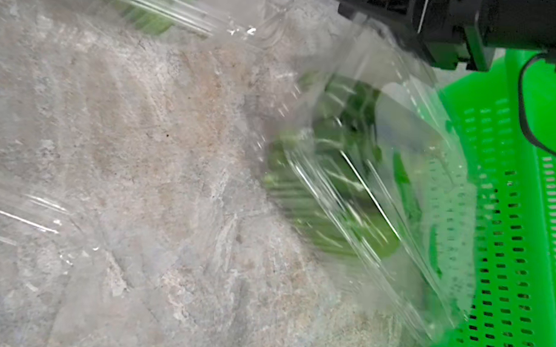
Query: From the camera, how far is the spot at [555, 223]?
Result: ~0.502 meters
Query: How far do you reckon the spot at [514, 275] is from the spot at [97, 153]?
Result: ~0.284 meters
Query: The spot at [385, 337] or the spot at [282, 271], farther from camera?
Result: the spot at [385, 337]
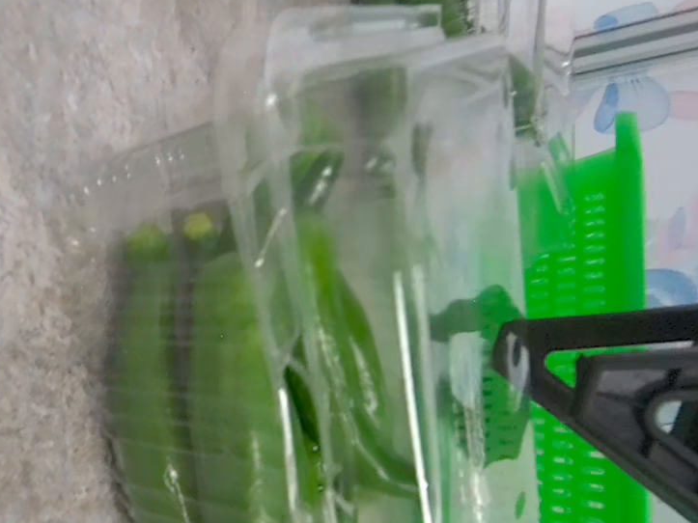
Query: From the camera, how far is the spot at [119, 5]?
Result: ~0.157 meters
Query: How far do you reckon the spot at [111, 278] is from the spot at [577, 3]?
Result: ~0.709 meters
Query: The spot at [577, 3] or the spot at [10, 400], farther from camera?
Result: the spot at [577, 3]
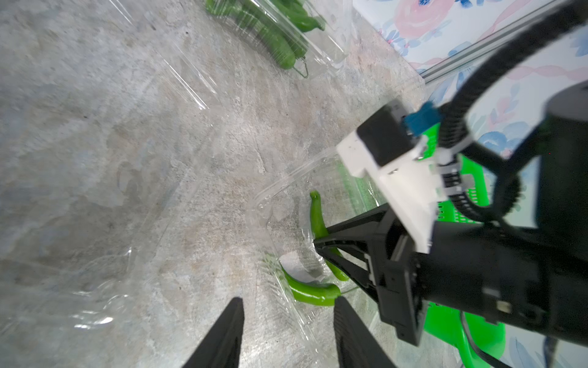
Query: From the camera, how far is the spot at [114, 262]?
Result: ~0.136 meters
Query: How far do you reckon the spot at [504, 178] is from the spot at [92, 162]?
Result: ~0.254 meters
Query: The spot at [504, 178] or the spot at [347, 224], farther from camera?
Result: the spot at [347, 224]
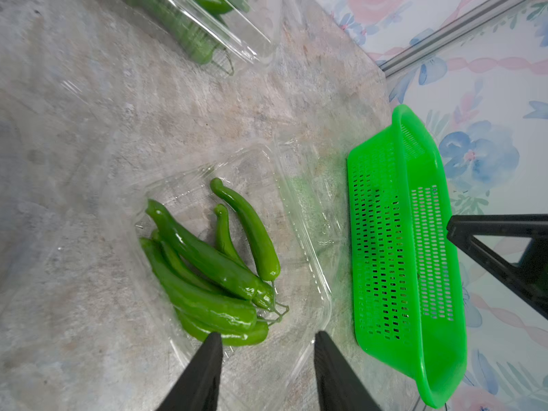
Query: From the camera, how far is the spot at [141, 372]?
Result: ~0.152 meters
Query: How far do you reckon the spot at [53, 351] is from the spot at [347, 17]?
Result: ~0.645 meters
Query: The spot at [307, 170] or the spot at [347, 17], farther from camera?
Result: the spot at [347, 17]
